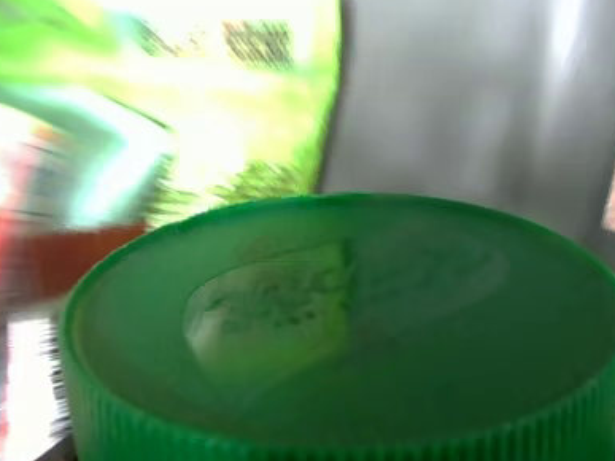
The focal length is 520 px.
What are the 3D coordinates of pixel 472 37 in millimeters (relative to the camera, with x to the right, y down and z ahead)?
(40, -47, 120)

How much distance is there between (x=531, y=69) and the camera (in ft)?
0.398

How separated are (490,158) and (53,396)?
4.18 inches

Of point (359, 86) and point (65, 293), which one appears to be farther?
point (359, 86)

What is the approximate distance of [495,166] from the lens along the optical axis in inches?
5.02

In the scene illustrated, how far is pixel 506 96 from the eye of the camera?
0.123m

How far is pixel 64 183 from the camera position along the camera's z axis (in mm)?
93

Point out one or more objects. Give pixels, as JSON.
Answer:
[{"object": "green ribbed round lid", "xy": [344, 345]}]

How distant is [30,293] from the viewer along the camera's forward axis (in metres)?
0.088

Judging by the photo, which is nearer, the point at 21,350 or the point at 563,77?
the point at 21,350

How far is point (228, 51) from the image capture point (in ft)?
0.366

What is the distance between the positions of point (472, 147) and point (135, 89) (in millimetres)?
79

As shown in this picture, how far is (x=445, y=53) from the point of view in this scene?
0.397ft

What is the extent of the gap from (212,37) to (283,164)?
0.031m

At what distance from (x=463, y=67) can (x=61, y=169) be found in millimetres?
90

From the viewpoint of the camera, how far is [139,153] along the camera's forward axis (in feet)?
0.350

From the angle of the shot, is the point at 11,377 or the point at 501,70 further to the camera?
the point at 501,70

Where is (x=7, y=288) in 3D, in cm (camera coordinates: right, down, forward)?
(-4.6, 0.9, 8.5)
